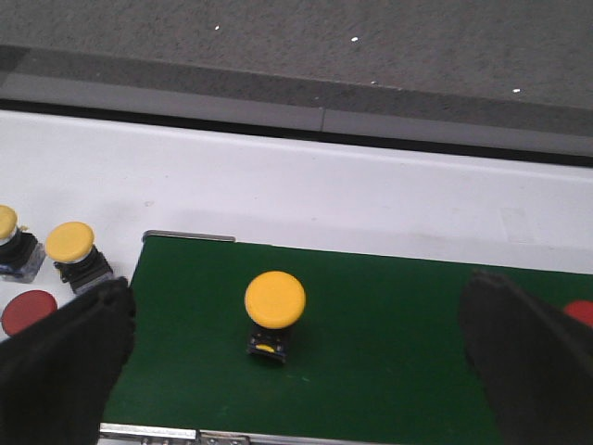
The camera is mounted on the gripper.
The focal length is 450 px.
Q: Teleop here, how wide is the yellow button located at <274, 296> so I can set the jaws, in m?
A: 0.040 metres
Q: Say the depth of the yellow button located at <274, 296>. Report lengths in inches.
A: 11.9 inches
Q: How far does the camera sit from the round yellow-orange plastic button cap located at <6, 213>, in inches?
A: 15.0 inches
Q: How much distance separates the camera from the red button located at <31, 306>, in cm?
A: 33.8 centimetres
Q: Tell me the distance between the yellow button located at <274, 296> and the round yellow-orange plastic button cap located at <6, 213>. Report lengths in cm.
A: 24.4 centimetres
